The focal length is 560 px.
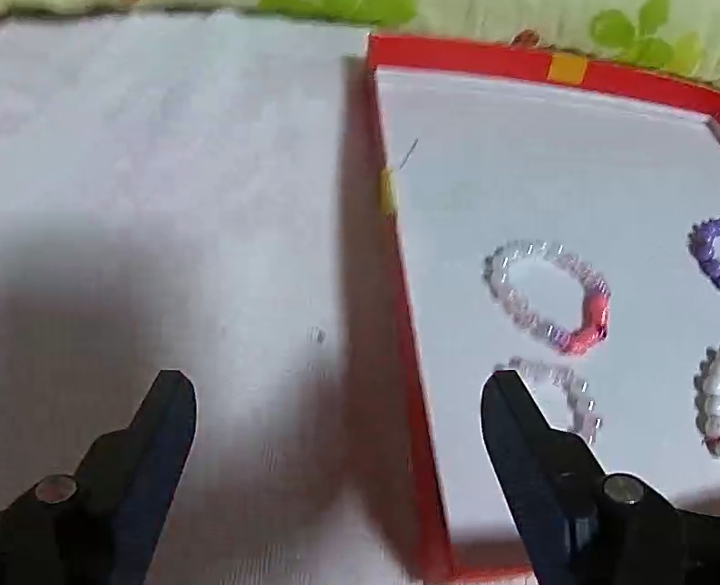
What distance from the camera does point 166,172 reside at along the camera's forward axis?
0.780 feet

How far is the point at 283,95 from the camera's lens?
0.935ft

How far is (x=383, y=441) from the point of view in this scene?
0.185 meters

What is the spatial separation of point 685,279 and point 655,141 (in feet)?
0.369

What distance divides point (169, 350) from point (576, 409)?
150 mm

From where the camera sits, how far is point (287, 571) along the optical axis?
0.506 feet

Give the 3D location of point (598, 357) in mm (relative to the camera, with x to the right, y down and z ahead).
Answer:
(96, 28, 209)

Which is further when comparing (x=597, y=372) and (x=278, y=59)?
(x=278, y=59)

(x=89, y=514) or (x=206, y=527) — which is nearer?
(x=89, y=514)

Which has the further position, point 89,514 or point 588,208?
point 588,208

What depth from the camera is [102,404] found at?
0.566 feet

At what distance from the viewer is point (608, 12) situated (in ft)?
1.111

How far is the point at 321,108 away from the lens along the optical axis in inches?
11.12

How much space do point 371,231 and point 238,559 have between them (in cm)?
14.2

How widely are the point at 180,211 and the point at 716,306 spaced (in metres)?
0.256

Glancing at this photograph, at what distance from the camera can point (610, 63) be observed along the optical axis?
308mm

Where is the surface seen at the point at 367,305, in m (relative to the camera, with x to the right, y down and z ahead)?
(0.003, 0.005, 0.215)

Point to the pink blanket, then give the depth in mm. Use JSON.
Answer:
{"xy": [63, 251], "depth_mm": 204}
